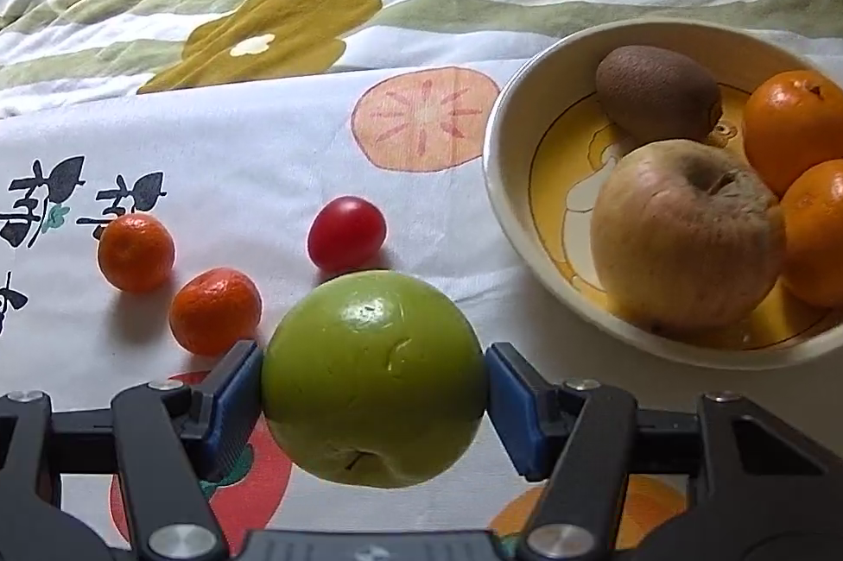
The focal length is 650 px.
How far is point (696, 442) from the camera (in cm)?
8.1
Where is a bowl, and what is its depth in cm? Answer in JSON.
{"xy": [549, 141], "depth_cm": 30.0}
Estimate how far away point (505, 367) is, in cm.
12.1
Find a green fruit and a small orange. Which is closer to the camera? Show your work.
Green fruit: pixel (377, 367), depth ~ 12.0 cm
Small orange: pixel (213, 309), depth ~ 24.7 cm
Depths: 12.0 < 24.7
Answer: green fruit
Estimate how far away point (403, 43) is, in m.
0.665
